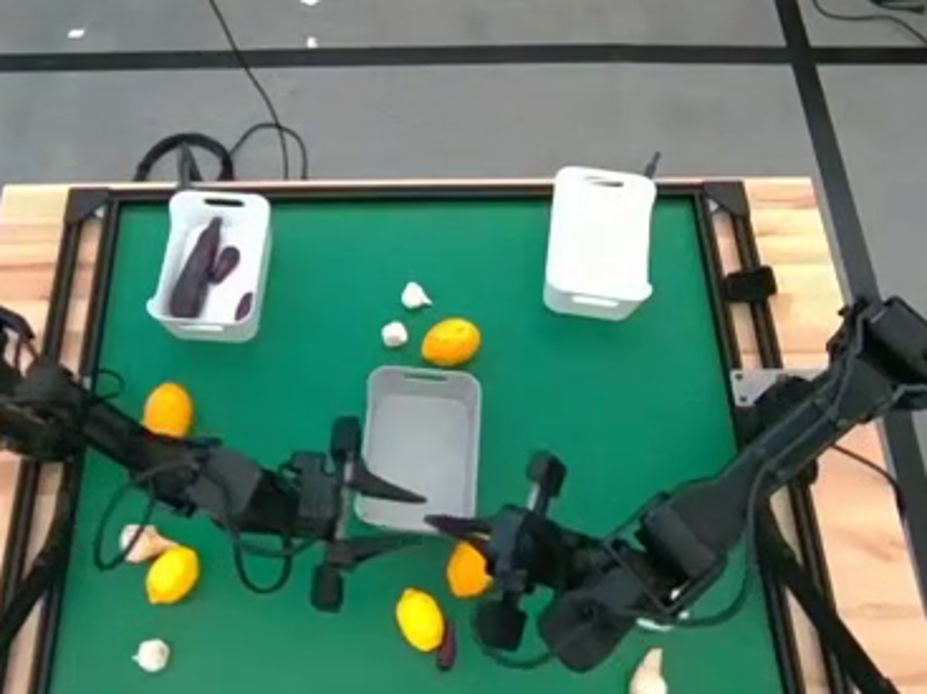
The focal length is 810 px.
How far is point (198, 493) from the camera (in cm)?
71.6
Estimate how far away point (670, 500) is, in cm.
65.4
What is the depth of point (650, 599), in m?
0.643
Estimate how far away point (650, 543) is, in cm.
66.0
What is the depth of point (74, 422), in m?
0.705
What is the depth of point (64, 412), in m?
0.696
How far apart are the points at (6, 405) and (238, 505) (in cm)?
21.5
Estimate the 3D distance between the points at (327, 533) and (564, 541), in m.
0.227
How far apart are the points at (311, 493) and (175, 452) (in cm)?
15.3
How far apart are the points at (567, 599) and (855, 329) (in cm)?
32.4
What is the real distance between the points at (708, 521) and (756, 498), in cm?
4.2
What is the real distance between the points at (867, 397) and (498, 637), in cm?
36.5
